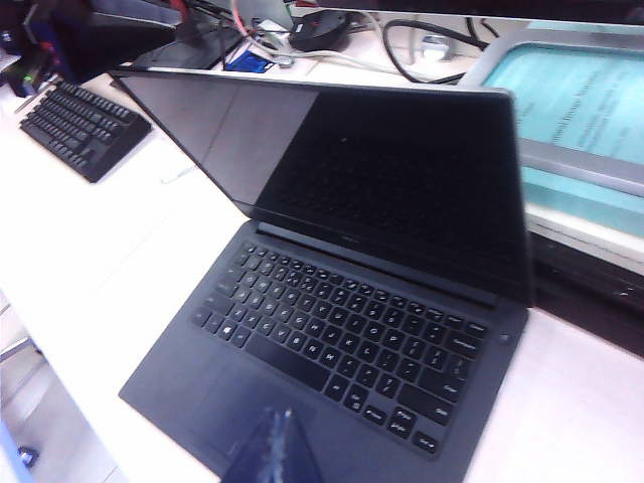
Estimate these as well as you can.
the lid near (383,171) observed depth (millimeters) = 283
the black keyboard near (82,126) range from camera (millimeters) = 781
viewer distance to the surface at (594,247) (millimeters) = 325
dist the lid near (383,171) to the black keyboard near (82,126) (millimeters) = 690
est. distance the surface at (153,16) to the surface at (422,118) (millimeters) = 263
the surface at (120,309) camera range (millimeters) = 538
closest to lens, the surface at (133,343) or the surface at (252,146) = surface at (252,146)
